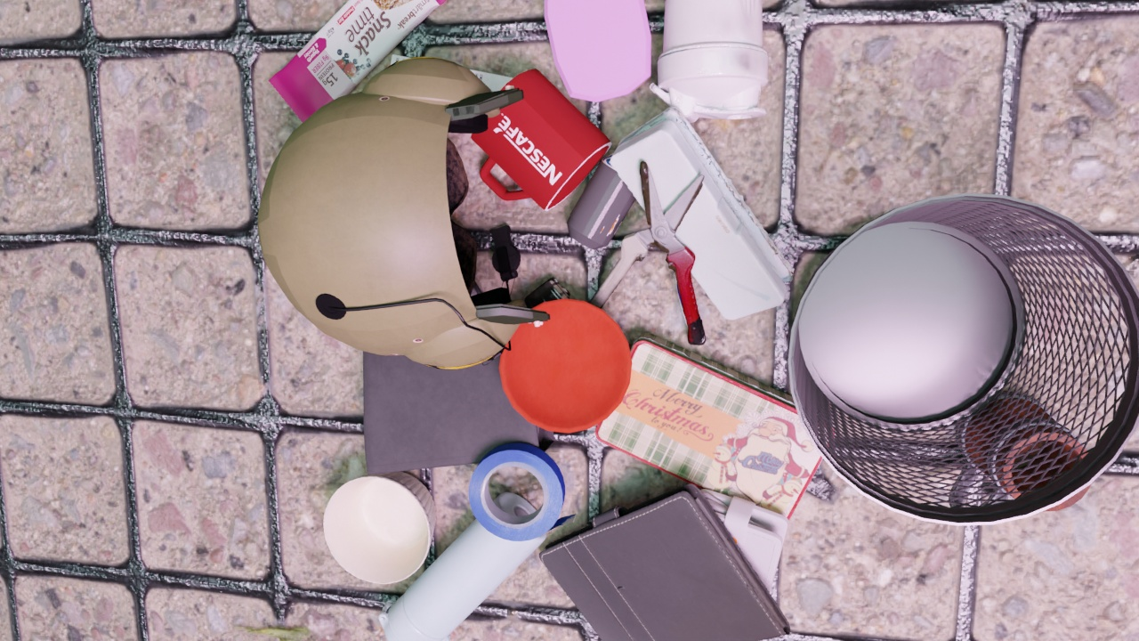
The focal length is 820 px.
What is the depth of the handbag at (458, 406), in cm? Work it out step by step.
Endpoints: (364, 438), (551, 434)
True span ≈ 18.7 cm
Span in the image = √((551 - 364)² + (438 - 434)²) = 187 px
Distance = focal length · true span / span in the image = 820 · 18.7 / 187 = 82.0 cm
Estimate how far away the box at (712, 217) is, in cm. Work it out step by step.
Endpoints: (637, 129), (773, 308)
True span ≈ 19.9 cm
Span in the image = √((773 - 637)² + (308 - 129)²) = 225 px
Distance = focal length · true span / span in the image = 820 · 19.9 / 225 = 72.5 cm
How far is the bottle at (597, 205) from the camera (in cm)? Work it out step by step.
Endpoints: (619, 175), (577, 242)
True span ≈ 7.3 cm
Span in the image = √((619 - 577)² + (242 - 175)²) = 79 px
Distance = focal length · true span / span in the image = 820 · 7.3 / 79 = 75.8 cm
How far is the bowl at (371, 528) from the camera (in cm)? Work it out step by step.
Endpoints: (378, 475), (378, 584)
True span ≈ 11.4 cm
Span in the image = 584 - 475 = 109 px
Distance = focal length · true span / span in the image = 820 · 11.4 / 109 = 85.8 cm
